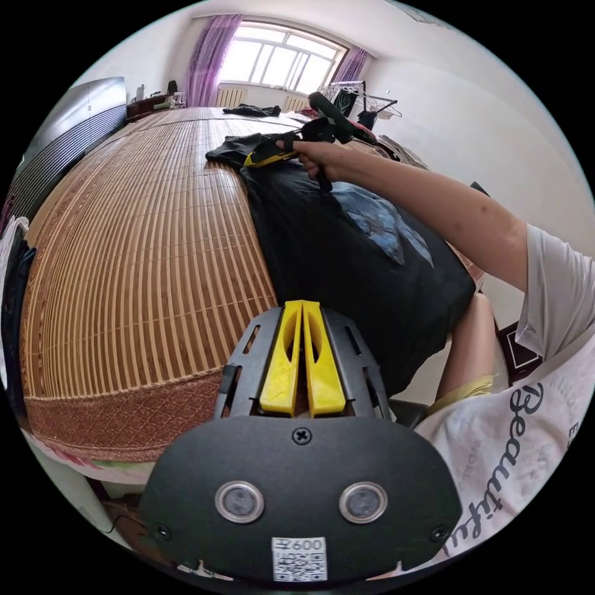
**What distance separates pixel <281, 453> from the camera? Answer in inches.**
1.6 in.

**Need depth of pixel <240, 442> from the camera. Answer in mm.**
42 mm.

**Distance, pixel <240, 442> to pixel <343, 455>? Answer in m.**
0.032 m.

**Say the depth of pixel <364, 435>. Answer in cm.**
4.5 cm.

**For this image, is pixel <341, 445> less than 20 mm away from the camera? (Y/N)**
N.

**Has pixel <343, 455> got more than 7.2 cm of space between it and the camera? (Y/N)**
N.

